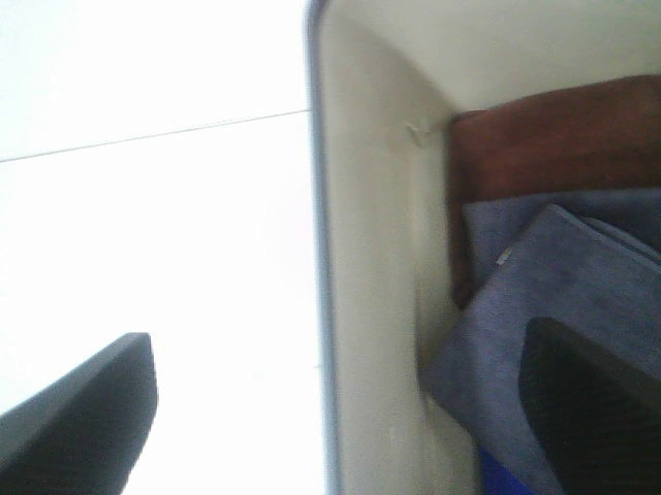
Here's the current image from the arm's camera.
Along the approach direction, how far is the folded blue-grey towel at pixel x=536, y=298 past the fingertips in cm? 19.2 centimetres
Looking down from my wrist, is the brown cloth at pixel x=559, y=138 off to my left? no
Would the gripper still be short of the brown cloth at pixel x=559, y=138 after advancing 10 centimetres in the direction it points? yes
